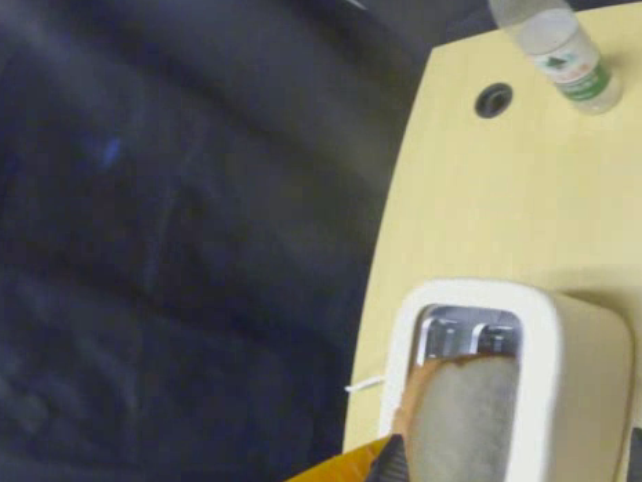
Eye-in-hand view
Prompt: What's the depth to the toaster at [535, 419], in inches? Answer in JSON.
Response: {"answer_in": 7.5}

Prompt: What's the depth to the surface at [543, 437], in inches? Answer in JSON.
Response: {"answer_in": 7.3}

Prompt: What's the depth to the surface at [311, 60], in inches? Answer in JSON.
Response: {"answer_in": 28.7}

